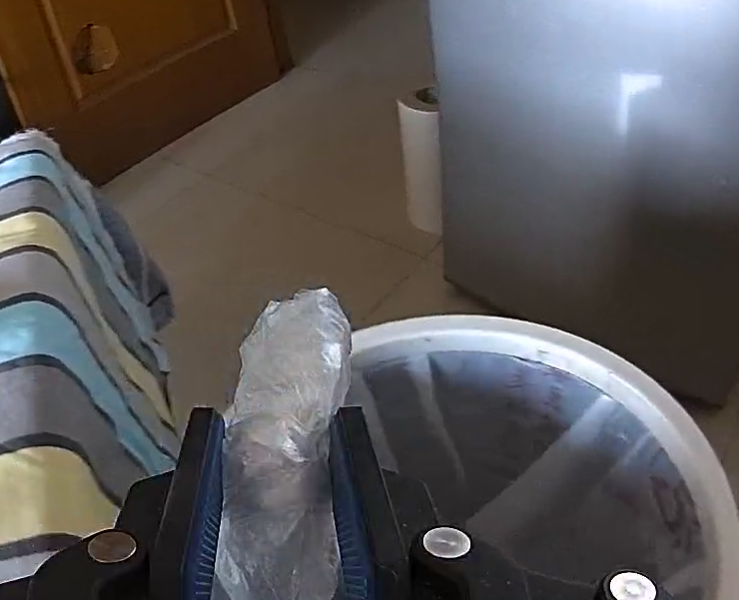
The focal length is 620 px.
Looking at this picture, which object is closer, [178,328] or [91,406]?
[91,406]

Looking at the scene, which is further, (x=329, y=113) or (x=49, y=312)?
(x=329, y=113)

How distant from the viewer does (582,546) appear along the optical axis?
1.004 feet

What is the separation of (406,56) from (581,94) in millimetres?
1279

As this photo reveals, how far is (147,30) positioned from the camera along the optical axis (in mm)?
1310

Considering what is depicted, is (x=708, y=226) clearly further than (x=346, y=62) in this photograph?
No

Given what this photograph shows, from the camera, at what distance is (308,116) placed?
1.52 metres

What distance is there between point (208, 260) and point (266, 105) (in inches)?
26.13

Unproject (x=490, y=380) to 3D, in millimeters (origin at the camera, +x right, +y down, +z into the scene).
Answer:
(63, 41, 312)

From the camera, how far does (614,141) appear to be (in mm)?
617

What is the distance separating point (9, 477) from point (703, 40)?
0.62 m

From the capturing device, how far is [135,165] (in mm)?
1426

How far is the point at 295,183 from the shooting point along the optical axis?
1290mm

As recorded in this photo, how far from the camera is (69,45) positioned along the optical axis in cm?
116.8

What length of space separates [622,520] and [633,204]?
1.509ft

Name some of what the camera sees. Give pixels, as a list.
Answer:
- crumpled clear plastic wrap [290,403]

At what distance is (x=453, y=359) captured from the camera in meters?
0.31

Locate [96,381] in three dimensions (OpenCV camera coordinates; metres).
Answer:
(-0.146, 0.045, 0.307)
